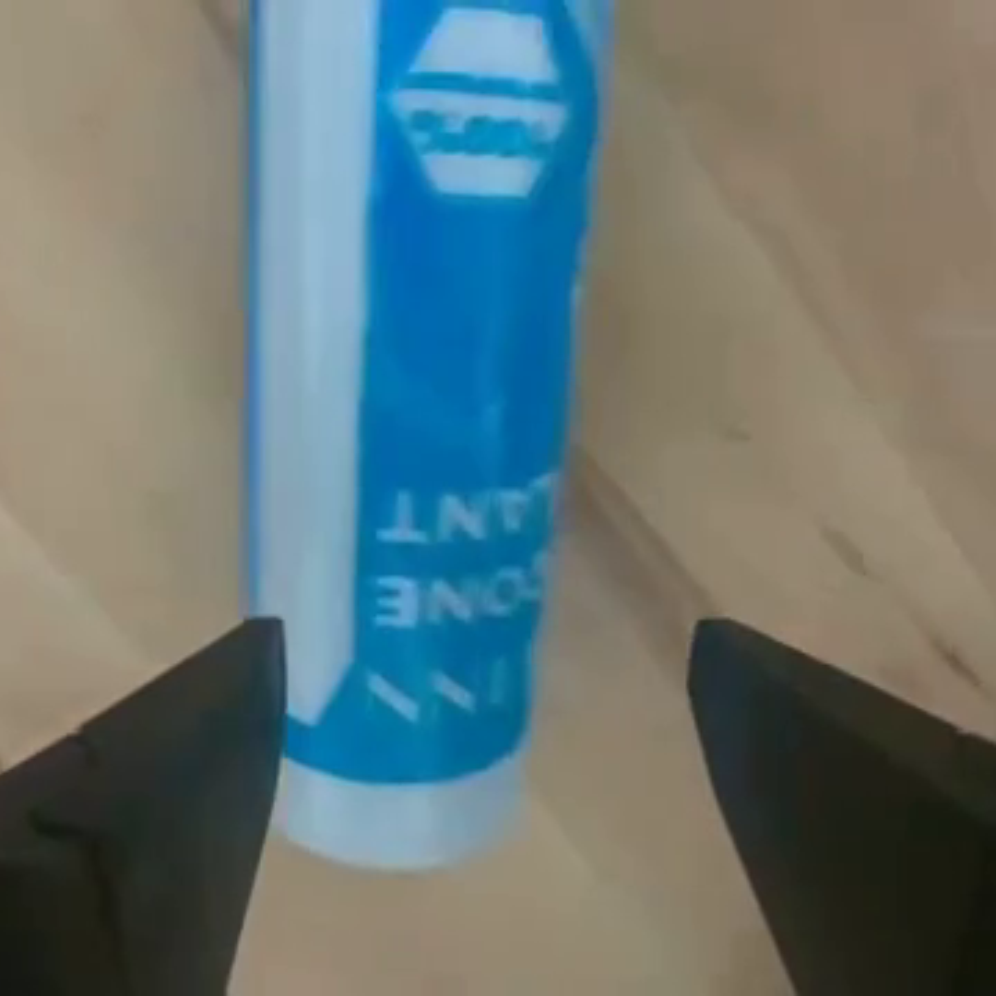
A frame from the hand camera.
how much do we shift the wrist sideways to center the fingers on the blue tube
Answer: That's 0.9 centimeters to the left.
would 4 centimeters of forward travel leave the gripper short of the blue tube
(Y/N)
Answer: N
State the up/down offset of the blue tube from the gripper's pointing line in the tool frame.
Answer: Go 2.5 centimeters up.
